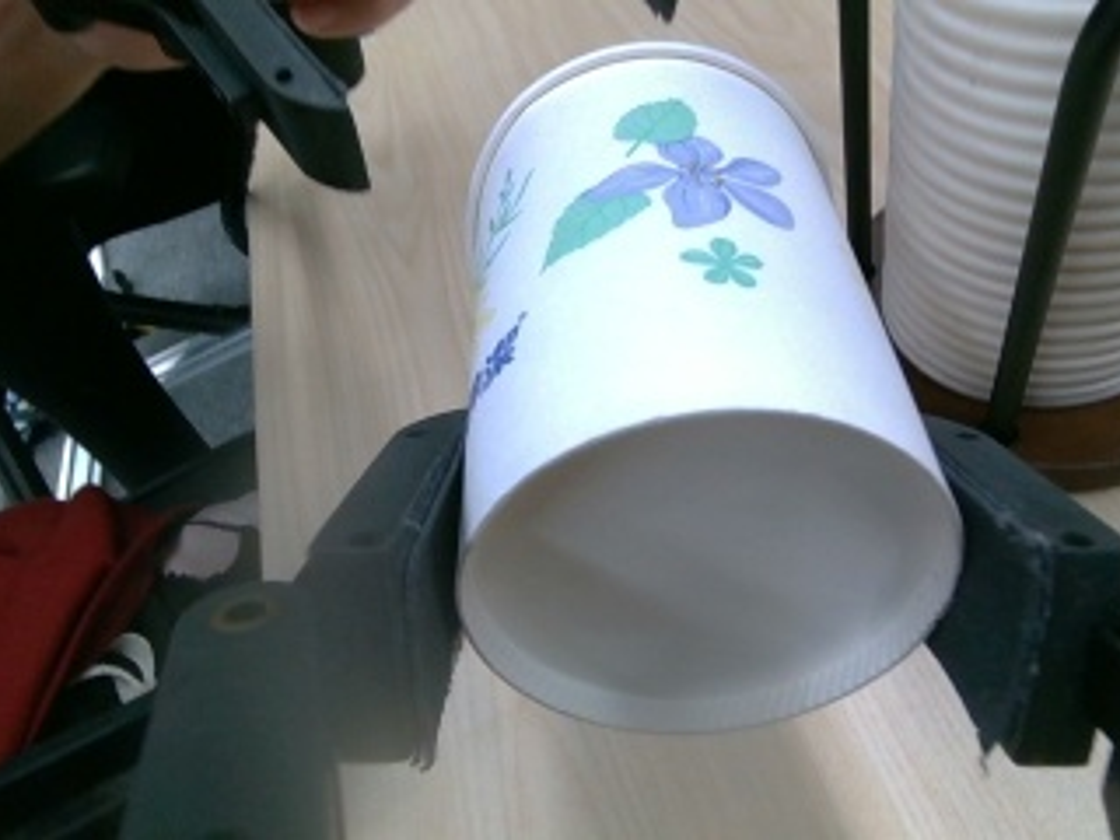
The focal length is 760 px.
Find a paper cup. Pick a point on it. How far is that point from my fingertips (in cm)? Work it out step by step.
Where the fingertips would meet: at (674, 463), depth ≈ 11.2 cm
Paper cup: at (712, 526), depth ≈ 6.5 cm
Ahead = object depth − fingertip depth = 6.5 − 11.2 = -4.7 cm
Right of the fingertips ≈ 0.0 cm
Down from the fingertips ≈ 0.3 cm
Distance = √(ahead² + right² + down²) = √((-4.7)² + 0.0² + 0.3²) = 4.7 cm
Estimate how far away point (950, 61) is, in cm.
13.2
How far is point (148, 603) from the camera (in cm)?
30.4
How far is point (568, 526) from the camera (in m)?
0.06
